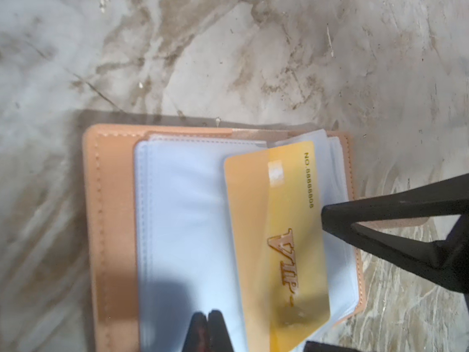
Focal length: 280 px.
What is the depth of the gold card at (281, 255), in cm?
11.8
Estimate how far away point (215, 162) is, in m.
0.111
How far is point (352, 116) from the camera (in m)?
0.195
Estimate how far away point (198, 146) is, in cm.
10.7
